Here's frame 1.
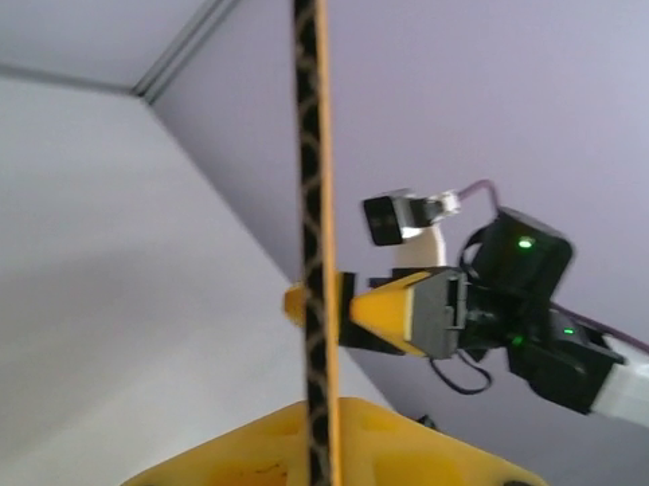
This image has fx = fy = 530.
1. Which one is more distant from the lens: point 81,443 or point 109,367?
I'd go with point 109,367.
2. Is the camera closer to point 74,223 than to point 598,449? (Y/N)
Y
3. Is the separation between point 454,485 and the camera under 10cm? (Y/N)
Y
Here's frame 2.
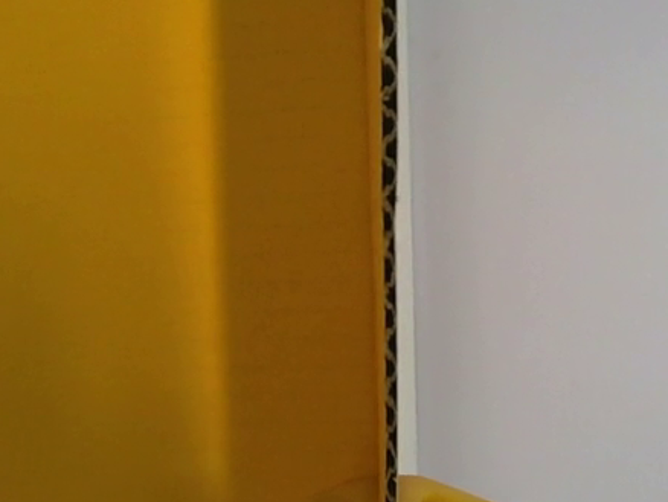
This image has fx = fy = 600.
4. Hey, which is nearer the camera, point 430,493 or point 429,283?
The nearer one is point 430,493.
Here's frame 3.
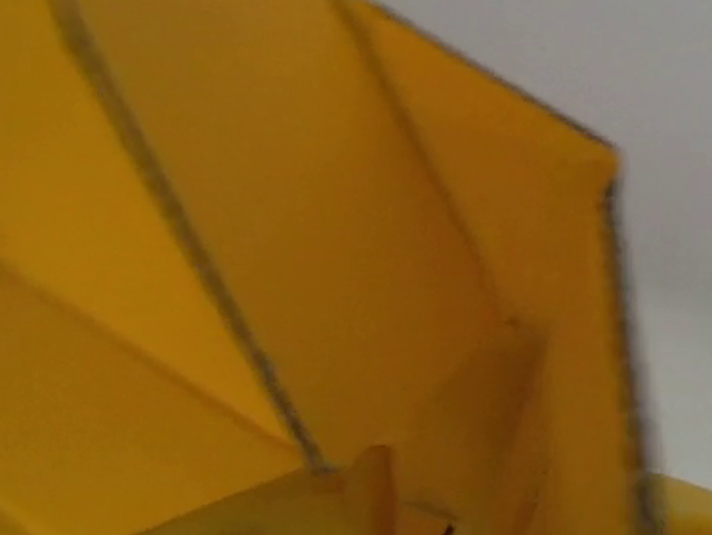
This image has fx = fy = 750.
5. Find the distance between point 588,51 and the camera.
It's 32.3cm away.
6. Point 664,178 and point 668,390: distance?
Straight line: 9.1cm.
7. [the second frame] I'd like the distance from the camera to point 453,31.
It's 45.4cm away.
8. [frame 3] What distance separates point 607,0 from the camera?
Point 607,0 sits about 32.9cm away.
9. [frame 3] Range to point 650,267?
Roughly 30.5cm.
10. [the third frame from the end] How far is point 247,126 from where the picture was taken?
86.2cm or so.
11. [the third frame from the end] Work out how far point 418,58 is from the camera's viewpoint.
Estimated at 77.1cm.
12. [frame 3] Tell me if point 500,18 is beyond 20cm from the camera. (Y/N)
Y
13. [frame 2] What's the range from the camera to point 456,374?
45.8cm or so.
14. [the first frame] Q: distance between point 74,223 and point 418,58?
approx 52.4cm
